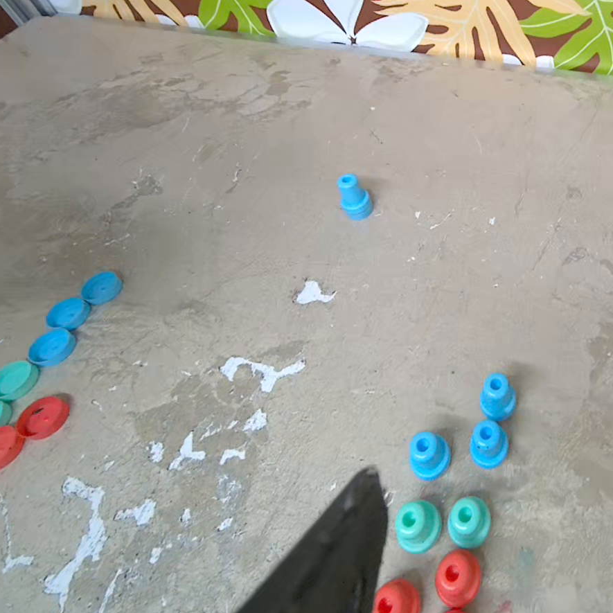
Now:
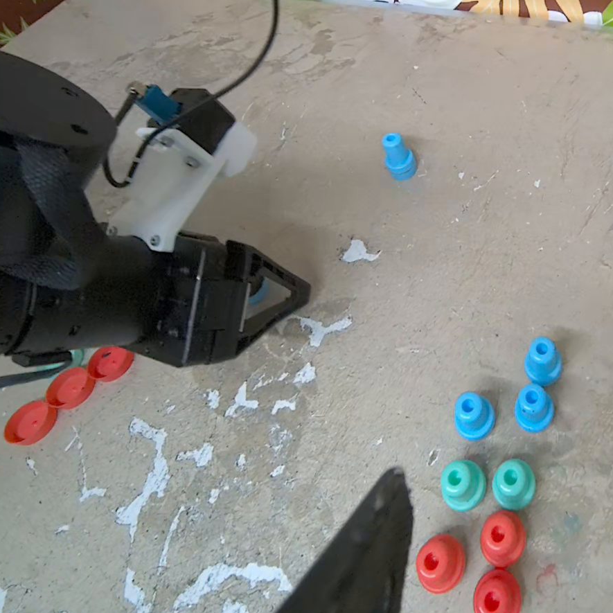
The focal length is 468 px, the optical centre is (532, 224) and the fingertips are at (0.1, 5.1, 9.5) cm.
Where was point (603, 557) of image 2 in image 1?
[558, 589]
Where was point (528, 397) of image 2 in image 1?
[482, 434]
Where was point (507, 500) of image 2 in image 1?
[462, 538]
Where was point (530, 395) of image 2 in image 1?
[485, 431]
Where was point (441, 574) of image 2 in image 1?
out of view
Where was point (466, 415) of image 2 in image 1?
[421, 455]
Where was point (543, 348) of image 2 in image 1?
[497, 383]
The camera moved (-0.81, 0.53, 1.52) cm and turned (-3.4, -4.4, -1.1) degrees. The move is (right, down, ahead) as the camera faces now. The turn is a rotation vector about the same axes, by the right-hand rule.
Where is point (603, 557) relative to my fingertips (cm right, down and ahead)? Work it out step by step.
In image 1: (558, 589)
Lens distortion: small
Corrected for the turn = (558, 589) rotated by (3.4, 4.4, 1.1) degrees = (586, 549)
Parallax in x = 586 - 603 = -17 px
Pixels from centre = 586 - 532 = 54 px
Depth = (focal length * move right - pixels from centre * move ahead) / parallax = (468 * (-0.81) - 54 * 1.52) / (-17) = (-379.08 - 82.08) / (-17) = -461.16 / (-17) = 27.1 cm
Right of the camera ≈ 4.1 cm
Down from the camera ≈ 18.0 cm
From the fingertips = (right, down, depth) - fingertips = (4.1, 18.0, 27.1) - (0.1, 5.1, 9.5) = (4.0, 12.9, 17.6) cm
Is that point where the fingertips would close? no
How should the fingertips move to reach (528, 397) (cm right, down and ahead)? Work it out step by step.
In image 1: (482, 434)
Lens distortion: small, but non-square pixels can throw off triangulation
Depth ≈ 29.8 cm
Right of the camera ≈ -0.3 cm
Down from the camera ≈ 10.3 cm
From the fingertips = (right, down, depth) - fingertips = (-0.3, 10.3, 29.8) - (0.1, 5.1, 9.5) = (-0.4, 5.2, 20.3) cm
Is that point where the fingertips would close? no
